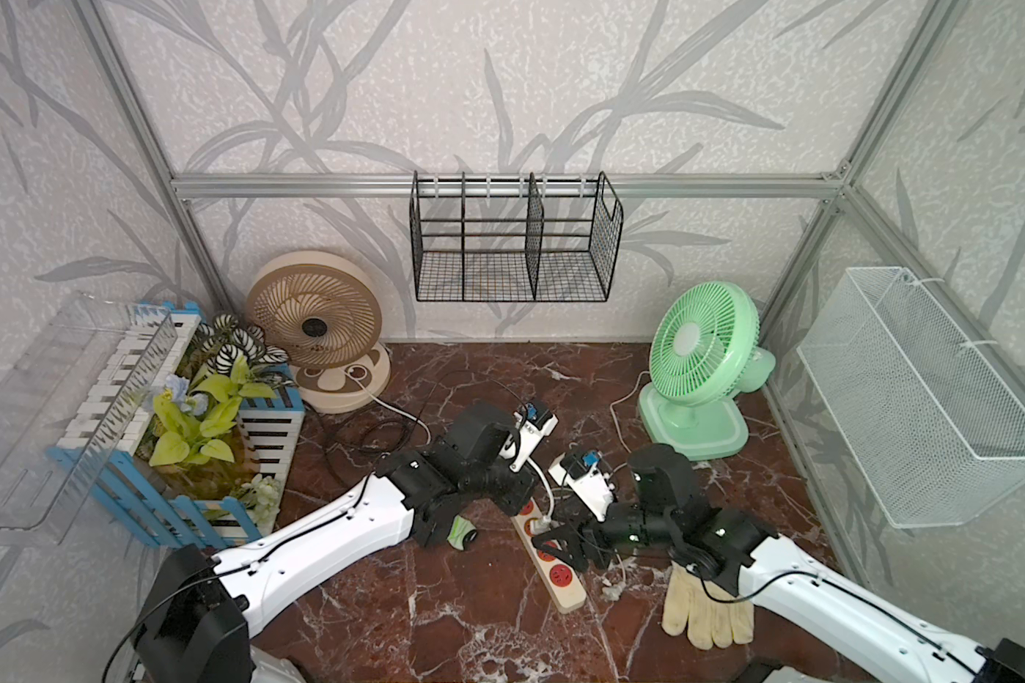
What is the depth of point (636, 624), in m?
0.843
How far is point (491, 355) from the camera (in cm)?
121.0
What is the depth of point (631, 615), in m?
0.856
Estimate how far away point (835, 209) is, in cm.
98.1
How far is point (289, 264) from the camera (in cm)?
90.7
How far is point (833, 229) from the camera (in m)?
1.011
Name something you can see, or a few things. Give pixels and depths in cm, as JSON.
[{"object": "blue white wooden crate", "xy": [178, 437], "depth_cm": 75.6}, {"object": "green potted plant", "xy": [192, 418], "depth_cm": 81.4}, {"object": "beige desk fan", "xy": [320, 313], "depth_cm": 93.8}]
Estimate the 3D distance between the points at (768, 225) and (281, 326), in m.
0.944
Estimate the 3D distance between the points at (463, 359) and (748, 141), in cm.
67.6
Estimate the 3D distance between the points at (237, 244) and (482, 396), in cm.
58.1
